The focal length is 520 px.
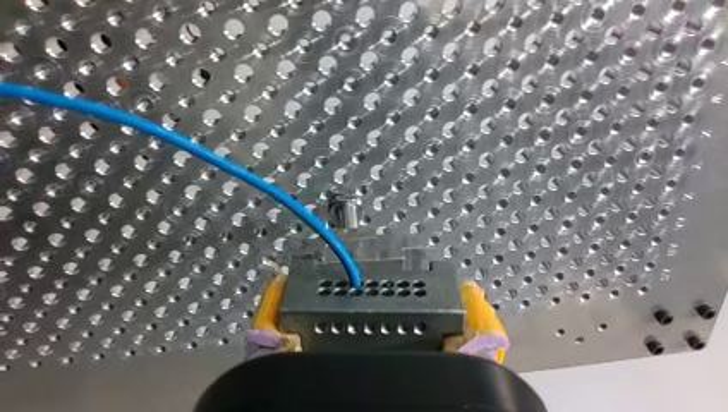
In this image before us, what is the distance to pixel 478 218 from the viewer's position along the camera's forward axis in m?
0.306

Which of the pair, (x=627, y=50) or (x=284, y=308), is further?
(x=627, y=50)

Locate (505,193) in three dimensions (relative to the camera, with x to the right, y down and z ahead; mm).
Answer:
(80, -16, 297)

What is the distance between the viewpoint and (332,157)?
0.276 m

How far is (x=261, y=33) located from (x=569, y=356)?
0.302 metres

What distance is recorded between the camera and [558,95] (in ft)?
0.880

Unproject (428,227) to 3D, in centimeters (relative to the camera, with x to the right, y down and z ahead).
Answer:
(3.7, 0.4, 30.6)

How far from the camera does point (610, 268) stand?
33.5 centimetres

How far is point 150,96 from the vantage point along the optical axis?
250 millimetres

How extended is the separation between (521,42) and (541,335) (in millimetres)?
207

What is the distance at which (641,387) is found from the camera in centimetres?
46.5

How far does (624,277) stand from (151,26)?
31.2cm

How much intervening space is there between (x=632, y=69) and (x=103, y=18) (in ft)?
0.833

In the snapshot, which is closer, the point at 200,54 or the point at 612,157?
the point at 200,54

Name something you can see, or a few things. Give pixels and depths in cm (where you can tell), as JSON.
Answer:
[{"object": "grey connector", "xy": [370, 301], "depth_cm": 11.7}, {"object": "perforated tabletop", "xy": [558, 129], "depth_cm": 27.9}, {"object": "blue cable", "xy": [215, 155]}]

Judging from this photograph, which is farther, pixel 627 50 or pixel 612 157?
pixel 612 157

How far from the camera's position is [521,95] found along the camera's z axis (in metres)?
0.266

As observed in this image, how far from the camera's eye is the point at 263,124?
0.263 metres
